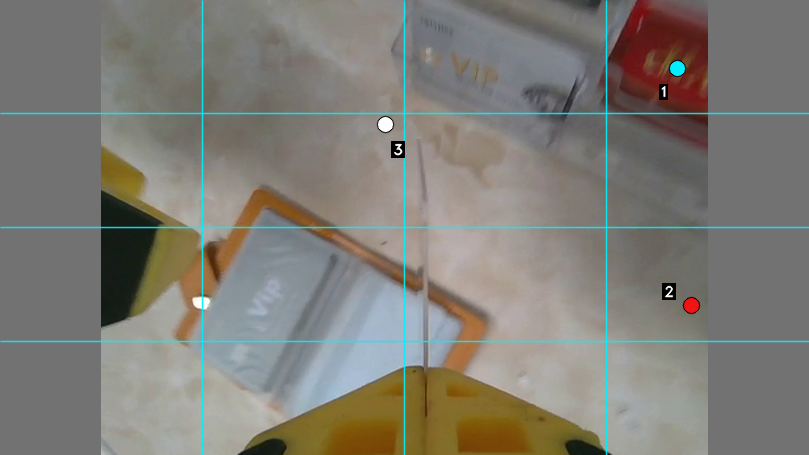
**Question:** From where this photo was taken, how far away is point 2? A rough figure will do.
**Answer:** approximately 0.22 metres

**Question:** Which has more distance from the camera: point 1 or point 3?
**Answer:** point 3

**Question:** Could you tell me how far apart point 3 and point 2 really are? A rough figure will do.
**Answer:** approximately 0.19 metres

